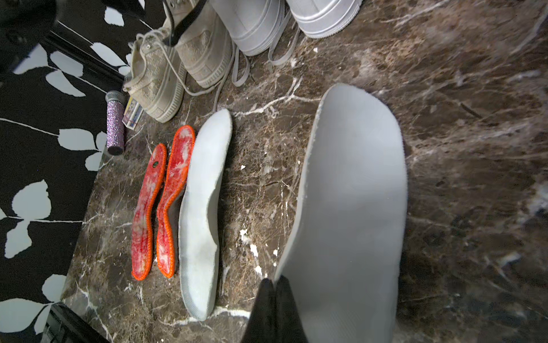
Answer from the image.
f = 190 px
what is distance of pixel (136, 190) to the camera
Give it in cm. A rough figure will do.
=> Roughly 42cm.
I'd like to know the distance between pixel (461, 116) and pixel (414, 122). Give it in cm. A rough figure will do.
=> Roughly 3cm.
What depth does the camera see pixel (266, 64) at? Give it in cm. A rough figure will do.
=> Roughly 28cm.
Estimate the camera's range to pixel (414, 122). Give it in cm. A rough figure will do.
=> Roughly 16cm.
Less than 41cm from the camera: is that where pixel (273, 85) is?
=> Yes.
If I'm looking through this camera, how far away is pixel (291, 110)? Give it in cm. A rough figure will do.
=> Roughly 24cm.
